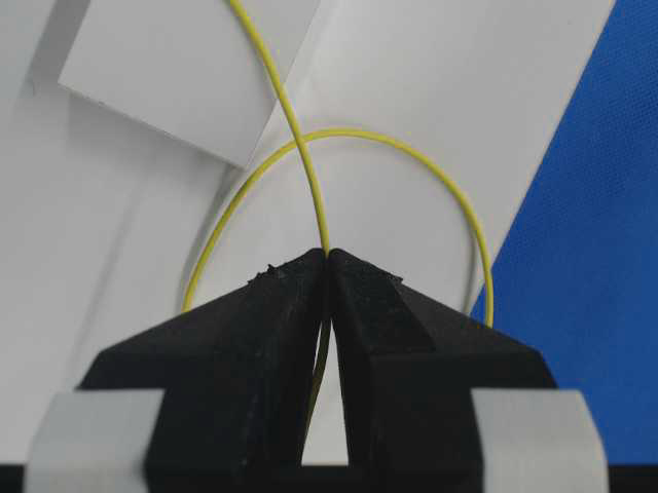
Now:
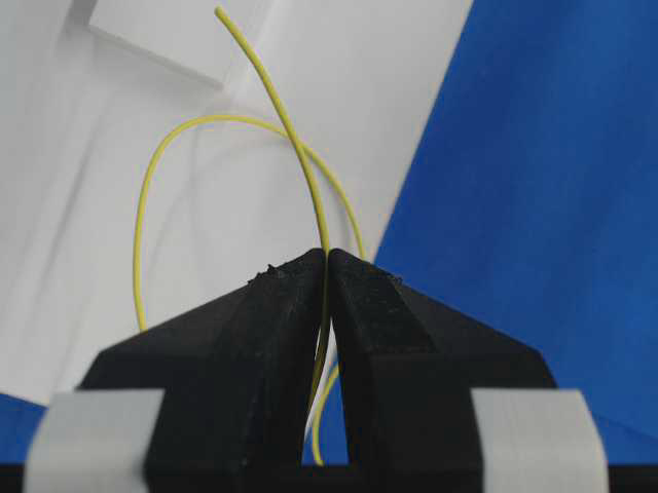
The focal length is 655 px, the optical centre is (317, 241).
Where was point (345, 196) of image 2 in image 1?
hidden
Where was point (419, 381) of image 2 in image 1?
on the gripper
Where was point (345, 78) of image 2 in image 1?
[417, 149]
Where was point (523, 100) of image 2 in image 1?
[651, 174]
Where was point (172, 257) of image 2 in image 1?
hidden
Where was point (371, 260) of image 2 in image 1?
hidden
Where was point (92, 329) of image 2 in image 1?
hidden
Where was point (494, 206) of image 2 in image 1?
[599, 313]
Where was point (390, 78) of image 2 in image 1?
[478, 150]
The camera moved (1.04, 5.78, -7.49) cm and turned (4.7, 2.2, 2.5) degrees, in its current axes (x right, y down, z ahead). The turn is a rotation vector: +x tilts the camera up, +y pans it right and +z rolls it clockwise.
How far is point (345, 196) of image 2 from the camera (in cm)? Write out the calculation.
Same point in image 1: hidden, so can't triangulate
Estimated depth ≈ 28.7 cm
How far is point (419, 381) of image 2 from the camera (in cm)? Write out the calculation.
Same point in image 1: it moves with the camera, so can't triangulate
Estimated depth ≈ 7.3 cm
